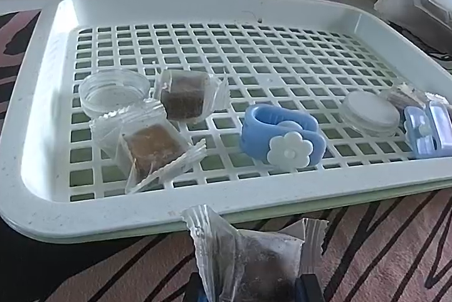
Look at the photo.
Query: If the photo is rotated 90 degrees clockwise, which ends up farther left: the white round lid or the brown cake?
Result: The brown cake.
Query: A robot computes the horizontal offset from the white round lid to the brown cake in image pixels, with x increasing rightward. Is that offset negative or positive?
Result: Negative.
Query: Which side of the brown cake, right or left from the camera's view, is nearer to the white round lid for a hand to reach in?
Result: Right.
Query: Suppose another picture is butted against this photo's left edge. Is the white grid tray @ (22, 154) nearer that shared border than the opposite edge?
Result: Yes.
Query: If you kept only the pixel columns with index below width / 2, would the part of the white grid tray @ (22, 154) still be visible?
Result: Yes.
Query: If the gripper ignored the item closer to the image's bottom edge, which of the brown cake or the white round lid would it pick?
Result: The white round lid.
